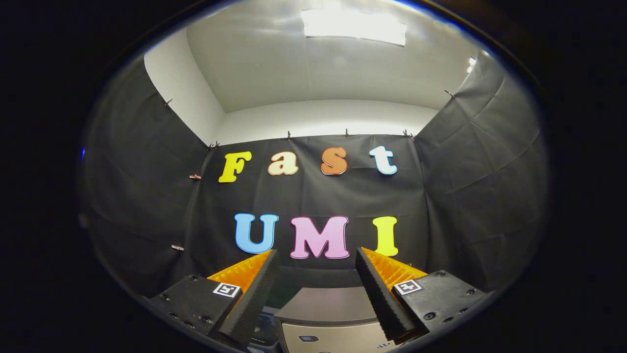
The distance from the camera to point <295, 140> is 48.3 inches.
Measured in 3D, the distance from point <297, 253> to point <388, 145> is 43.0 inches.
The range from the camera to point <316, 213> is 38.3 inches.
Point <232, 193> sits 42.7 inches from the camera.
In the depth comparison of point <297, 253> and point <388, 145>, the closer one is point <297, 253>.
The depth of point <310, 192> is 40.6 inches.
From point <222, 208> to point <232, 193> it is 5.9 inches.
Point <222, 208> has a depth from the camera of 41.0 inches.
